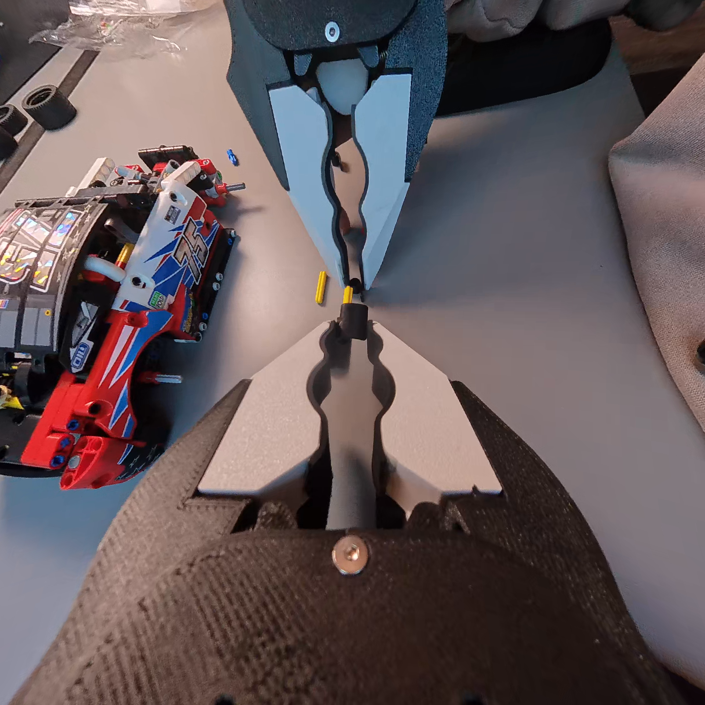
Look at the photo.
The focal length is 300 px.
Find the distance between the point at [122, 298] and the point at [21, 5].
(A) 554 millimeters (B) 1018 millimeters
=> A
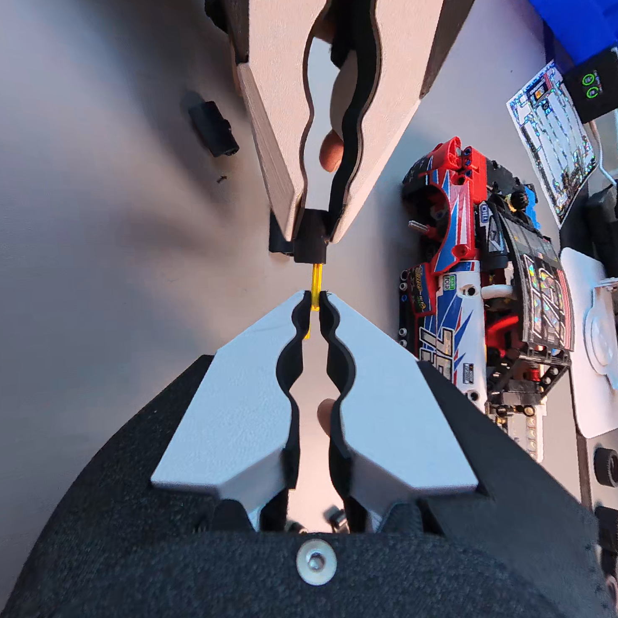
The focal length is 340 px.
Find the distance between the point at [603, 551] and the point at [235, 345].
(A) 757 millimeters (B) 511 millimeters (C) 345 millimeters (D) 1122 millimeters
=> B
